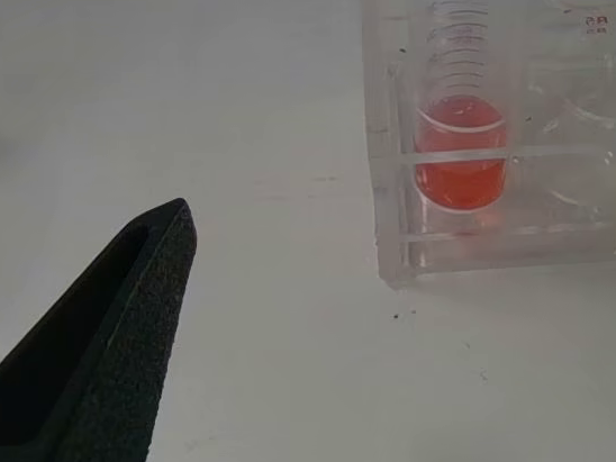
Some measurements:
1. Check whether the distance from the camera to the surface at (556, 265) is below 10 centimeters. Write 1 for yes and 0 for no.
0
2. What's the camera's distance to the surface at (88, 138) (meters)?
0.284 meters
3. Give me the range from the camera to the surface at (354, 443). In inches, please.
8.6 inches
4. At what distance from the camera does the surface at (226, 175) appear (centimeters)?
26.9 centimeters
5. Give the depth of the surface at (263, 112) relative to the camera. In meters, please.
0.279 meters
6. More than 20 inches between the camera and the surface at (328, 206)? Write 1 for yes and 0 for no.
0
